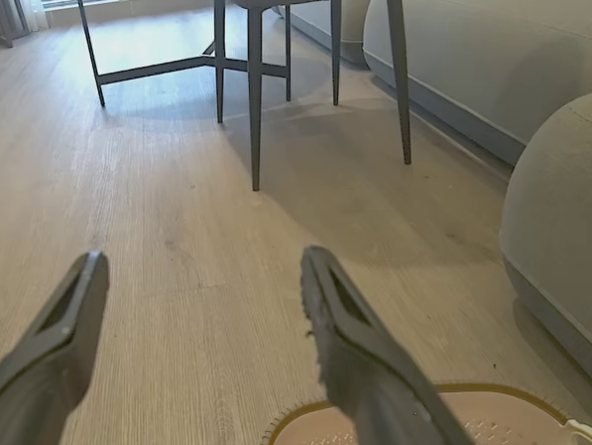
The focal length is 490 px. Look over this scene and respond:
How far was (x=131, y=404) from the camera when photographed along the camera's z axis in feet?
2.238

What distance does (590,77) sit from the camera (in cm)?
91.0

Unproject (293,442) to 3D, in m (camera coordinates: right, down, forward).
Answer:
(-0.005, 0.221, 0.503)

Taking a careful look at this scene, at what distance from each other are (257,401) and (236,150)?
0.822 meters

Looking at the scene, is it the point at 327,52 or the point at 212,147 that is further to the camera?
the point at 327,52

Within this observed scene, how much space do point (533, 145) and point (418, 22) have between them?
0.855m

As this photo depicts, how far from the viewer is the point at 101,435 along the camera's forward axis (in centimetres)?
64.2

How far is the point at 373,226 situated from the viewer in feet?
3.402

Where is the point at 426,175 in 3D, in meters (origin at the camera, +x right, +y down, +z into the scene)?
(0.304, -0.115, 1.208)

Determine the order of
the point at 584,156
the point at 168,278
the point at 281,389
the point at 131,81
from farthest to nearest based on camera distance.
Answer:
the point at 131,81 → the point at 168,278 → the point at 281,389 → the point at 584,156

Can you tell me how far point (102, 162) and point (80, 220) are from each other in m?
0.301

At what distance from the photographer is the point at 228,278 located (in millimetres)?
910

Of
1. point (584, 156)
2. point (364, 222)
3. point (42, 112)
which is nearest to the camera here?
point (584, 156)

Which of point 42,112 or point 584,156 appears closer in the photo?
point 584,156

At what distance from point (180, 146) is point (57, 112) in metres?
0.638

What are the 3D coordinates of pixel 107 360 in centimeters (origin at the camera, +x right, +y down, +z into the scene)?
(-30.2, 22.1, 75.0)

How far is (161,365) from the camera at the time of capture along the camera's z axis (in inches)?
29.27

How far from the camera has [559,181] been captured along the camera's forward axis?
25.09 inches

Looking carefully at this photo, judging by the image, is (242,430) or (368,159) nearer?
(242,430)

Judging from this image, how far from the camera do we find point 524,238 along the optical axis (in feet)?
2.321

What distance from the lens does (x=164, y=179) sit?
1.238m

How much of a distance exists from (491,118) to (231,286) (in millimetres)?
720

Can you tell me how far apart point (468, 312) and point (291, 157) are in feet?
2.130
